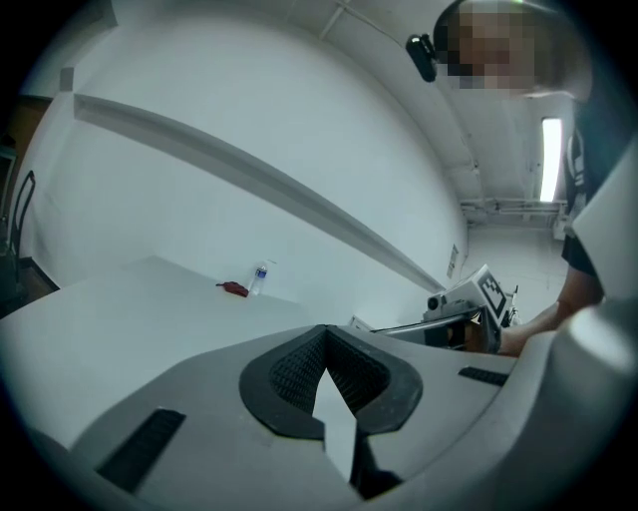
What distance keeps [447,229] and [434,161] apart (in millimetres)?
840

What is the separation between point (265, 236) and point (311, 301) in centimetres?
51.4

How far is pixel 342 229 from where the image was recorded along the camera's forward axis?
0.976 m

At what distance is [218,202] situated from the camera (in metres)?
0.662

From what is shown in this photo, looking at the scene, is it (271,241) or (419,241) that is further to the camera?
(419,241)

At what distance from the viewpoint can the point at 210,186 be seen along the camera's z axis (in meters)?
0.630

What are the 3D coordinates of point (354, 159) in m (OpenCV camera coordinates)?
(0.211, -0.587, 0.832)

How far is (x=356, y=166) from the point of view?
0.844 metres

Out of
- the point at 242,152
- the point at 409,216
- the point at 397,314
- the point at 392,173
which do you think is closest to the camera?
the point at 242,152

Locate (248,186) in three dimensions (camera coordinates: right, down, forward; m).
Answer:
(-0.377, -0.356, 0.711)

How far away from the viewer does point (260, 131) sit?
583 millimetres

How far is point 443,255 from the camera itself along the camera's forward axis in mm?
1565

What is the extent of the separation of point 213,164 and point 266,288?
0.744 meters

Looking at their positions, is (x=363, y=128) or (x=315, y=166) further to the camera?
(x=363, y=128)

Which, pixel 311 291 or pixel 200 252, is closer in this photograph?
pixel 200 252

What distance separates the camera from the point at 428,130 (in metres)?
1.129

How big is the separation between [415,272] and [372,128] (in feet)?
4.590

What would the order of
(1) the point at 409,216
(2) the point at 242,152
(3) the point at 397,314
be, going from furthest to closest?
(3) the point at 397,314 > (1) the point at 409,216 > (2) the point at 242,152

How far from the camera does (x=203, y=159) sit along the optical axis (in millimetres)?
585

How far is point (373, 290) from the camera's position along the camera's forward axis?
1200 mm

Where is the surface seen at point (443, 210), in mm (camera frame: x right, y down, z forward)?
(1460, -519, 1464)

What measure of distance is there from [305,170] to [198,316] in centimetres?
78.6

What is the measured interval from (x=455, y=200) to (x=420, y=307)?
63.10 inches
